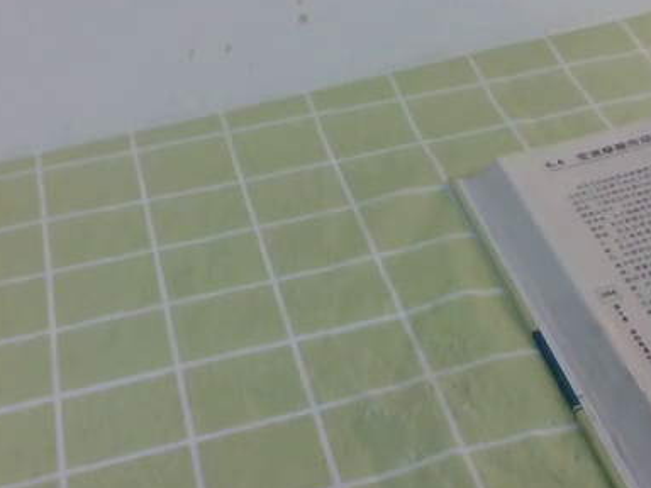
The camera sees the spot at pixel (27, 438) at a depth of 40cm.
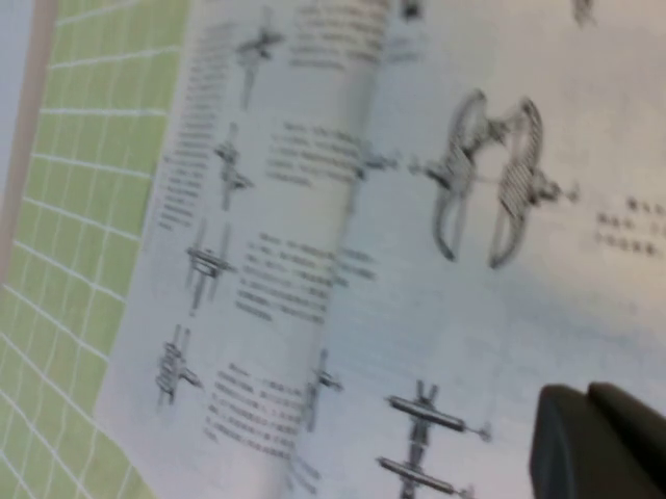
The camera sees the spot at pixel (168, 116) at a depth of 36cm.
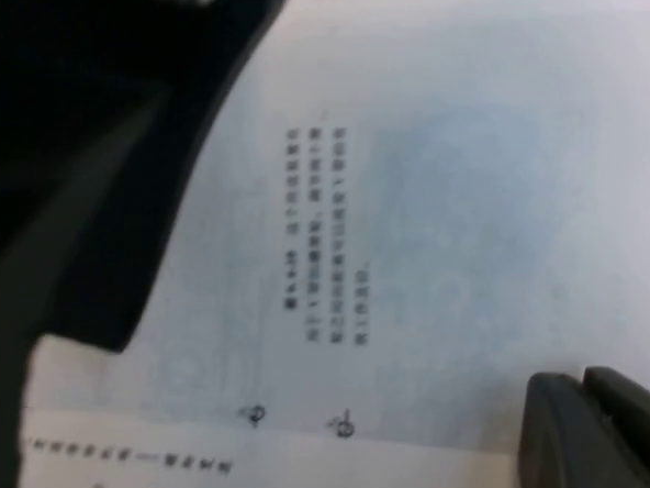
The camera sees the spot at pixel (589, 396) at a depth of 10cm.
